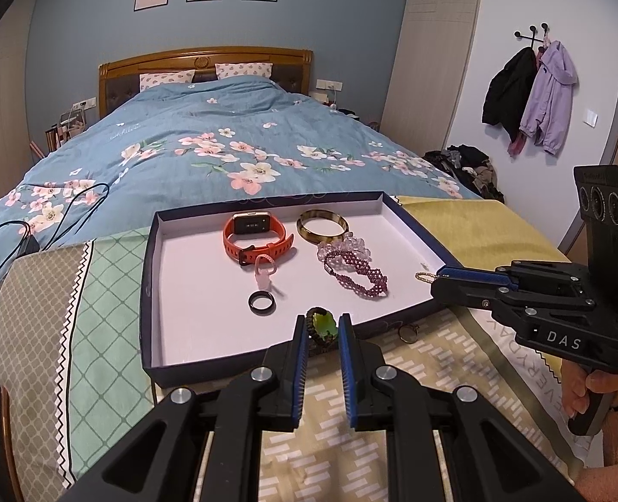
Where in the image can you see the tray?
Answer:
(147, 279)
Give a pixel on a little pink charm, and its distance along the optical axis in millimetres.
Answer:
(265, 273), 234 millimetres
